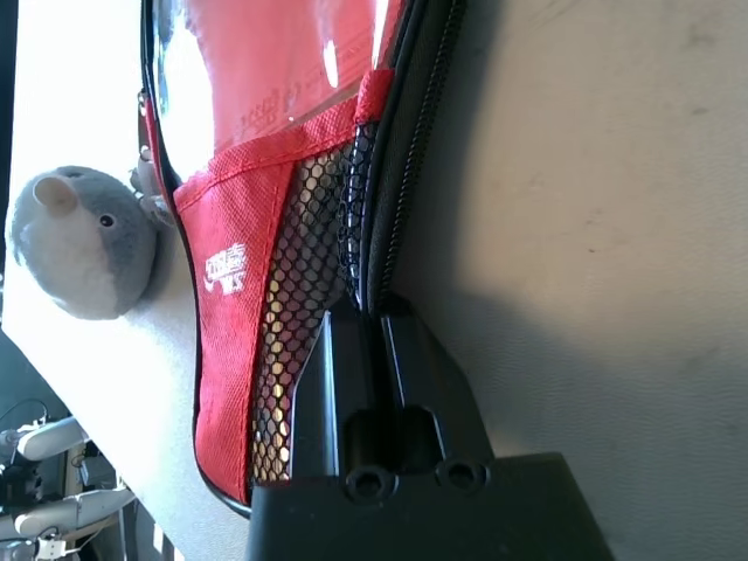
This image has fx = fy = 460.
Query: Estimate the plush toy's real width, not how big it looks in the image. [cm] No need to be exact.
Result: 9
